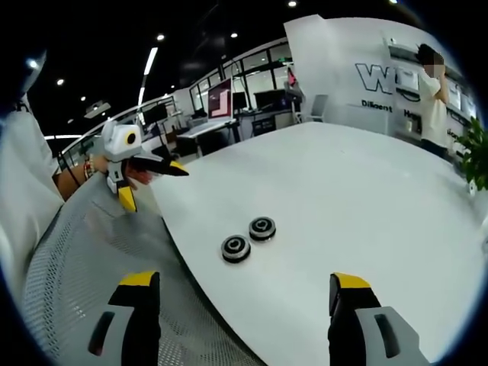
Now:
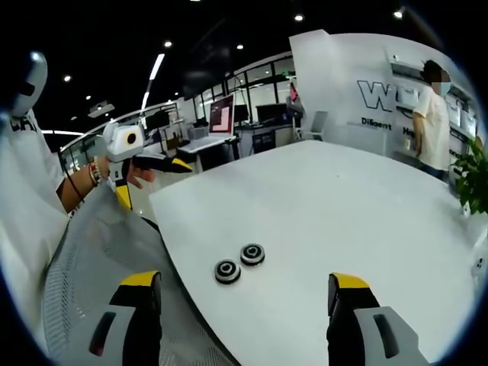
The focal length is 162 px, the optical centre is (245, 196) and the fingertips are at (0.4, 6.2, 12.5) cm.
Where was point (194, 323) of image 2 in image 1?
[203, 313]
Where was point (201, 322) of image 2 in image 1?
[211, 311]
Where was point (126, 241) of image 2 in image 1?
[130, 233]
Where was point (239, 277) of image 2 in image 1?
[249, 254]
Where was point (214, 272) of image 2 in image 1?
[221, 250]
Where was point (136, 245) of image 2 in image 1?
[141, 237]
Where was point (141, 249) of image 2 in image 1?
[146, 240]
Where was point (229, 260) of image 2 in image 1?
[238, 235]
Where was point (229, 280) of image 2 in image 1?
[237, 258]
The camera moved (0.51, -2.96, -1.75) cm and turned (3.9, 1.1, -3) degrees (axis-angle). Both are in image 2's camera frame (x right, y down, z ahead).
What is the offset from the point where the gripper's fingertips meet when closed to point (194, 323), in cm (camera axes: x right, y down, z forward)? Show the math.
Match in image 1: (203, 313)
Lens distortion: too large to triangulate
Depth ~ 17.7 cm
Right of the camera ~ -7.7 cm
Down from the camera ~ 19.0 cm
Offset = (right, down, depth) - fingertips = (-7.7, 19.0, 17.7) - (0.4, 6.2, 12.5) = (-8.1, 12.8, 5.2) cm
Would the fingertips close on that exact spot? no
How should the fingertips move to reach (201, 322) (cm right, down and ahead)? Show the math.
Match in image 1: (211, 311)
Lens distortion: too large to triangulate
Depth ~ 18.5 cm
Right of the camera ~ -6.7 cm
Down from the camera ~ 19.2 cm
Offset = (right, down, depth) - fingertips = (-6.7, 19.2, 18.5) - (0.4, 6.2, 12.5) = (-7.1, 13.0, 6.0) cm
Would the fingertips close on that exact spot? no
